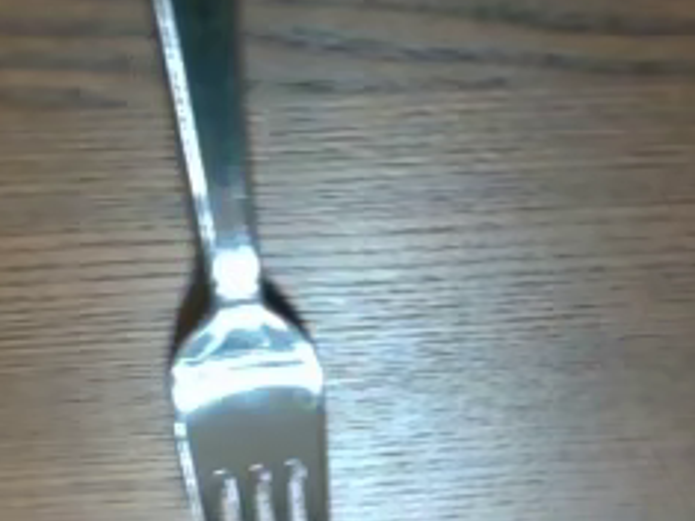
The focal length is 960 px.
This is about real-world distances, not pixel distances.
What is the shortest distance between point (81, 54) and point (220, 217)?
0.034 meters

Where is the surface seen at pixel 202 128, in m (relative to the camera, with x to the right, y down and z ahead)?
(-0.022, -0.020, 0.142)

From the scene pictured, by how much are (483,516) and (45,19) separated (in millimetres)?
131

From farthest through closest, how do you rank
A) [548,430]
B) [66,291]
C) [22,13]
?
[548,430] > [66,291] > [22,13]

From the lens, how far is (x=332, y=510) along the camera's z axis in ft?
0.626

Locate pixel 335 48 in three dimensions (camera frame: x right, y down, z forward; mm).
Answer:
(-2, -31, 142)

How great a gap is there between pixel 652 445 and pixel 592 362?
27mm

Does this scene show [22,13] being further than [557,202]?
No

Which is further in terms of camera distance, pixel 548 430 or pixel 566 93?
pixel 548 430

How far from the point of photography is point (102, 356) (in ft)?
0.525

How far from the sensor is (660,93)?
158mm

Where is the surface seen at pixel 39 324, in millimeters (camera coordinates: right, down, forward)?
(-51, 11, 154)

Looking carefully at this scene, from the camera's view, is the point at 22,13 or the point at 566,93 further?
the point at 566,93

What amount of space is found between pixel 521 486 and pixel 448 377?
0.113 feet

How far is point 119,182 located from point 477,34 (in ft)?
0.187

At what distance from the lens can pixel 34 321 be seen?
15.3cm

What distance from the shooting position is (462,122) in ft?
0.501

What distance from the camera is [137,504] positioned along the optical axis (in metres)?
0.179

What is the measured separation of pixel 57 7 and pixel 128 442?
0.080 m

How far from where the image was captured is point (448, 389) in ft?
0.593

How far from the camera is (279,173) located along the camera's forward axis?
150 mm

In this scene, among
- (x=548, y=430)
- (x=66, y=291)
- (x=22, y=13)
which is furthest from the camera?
(x=548, y=430)

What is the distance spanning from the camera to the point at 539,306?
175mm
